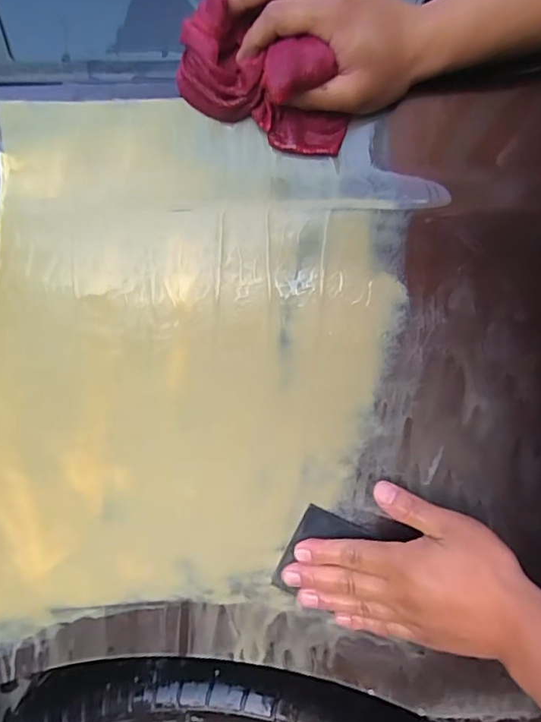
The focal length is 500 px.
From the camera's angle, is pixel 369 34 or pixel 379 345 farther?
pixel 379 345

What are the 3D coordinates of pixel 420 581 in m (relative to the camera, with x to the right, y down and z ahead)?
(0.111, 0.162, 0.392)

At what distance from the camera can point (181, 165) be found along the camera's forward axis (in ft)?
1.315

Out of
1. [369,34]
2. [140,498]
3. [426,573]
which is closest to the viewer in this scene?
[369,34]

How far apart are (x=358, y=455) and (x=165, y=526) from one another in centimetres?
17.5

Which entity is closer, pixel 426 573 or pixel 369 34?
pixel 369 34

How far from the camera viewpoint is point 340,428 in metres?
0.430

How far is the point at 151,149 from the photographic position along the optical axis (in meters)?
0.402

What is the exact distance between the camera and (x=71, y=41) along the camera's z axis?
765mm

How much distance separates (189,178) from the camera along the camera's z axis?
15.65 inches

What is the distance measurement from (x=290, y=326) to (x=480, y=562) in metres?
0.220

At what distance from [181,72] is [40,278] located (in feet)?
0.657

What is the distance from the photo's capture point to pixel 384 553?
0.412 meters

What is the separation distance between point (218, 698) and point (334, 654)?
0.542 feet

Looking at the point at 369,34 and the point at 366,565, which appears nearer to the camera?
the point at 369,34

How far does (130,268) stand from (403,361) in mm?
235

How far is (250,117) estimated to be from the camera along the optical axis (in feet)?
1.284

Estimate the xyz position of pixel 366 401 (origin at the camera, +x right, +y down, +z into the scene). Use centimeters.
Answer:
(7.9, 3.2, 42.3)

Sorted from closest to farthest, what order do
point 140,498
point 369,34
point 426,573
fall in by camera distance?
point 369,34 < point 426,573 < point 140,498

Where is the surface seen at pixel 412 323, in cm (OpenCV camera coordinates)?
(11.4, -3.1, 40.6)

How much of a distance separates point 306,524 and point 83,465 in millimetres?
197

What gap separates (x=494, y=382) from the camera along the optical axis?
417 millimetres

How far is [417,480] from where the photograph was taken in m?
0.440
